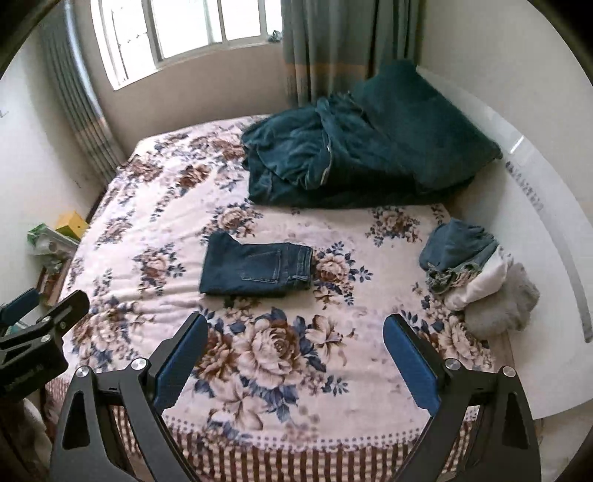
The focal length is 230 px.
Q1. Need depth of the flowered bed @ (x=156, y=230) from the camera. Report lengths in millimetres. No need to be exact.
A1. 807 millimetres

